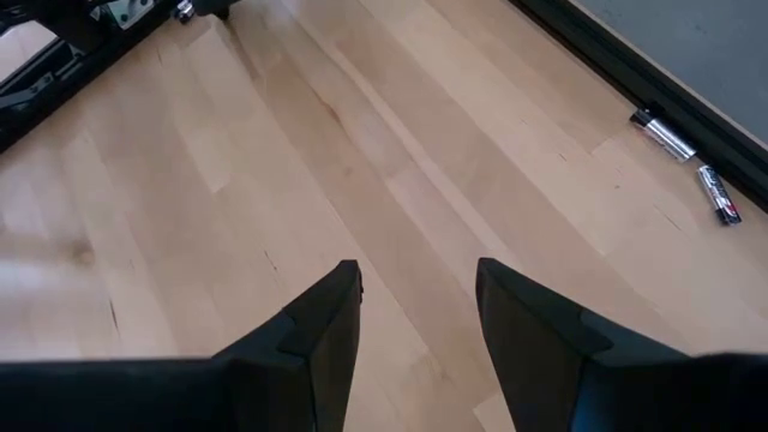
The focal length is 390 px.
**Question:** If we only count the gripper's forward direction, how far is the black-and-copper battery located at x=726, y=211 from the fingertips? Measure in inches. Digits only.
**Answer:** 5.9

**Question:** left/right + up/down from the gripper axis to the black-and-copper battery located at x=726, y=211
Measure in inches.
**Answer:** right 8.7, then down 1.4

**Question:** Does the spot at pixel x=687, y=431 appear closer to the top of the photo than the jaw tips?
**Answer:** no

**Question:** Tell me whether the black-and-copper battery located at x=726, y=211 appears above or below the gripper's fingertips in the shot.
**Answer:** above

